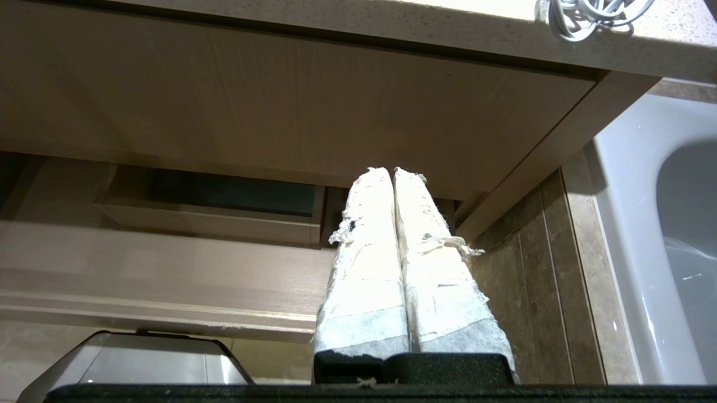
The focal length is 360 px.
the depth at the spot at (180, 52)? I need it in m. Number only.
0.361

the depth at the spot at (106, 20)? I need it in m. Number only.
0.330

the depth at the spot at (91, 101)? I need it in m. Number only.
0.438

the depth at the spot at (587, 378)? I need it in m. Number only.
0.462

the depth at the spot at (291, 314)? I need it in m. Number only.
0.700

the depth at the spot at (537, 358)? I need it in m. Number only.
0.560

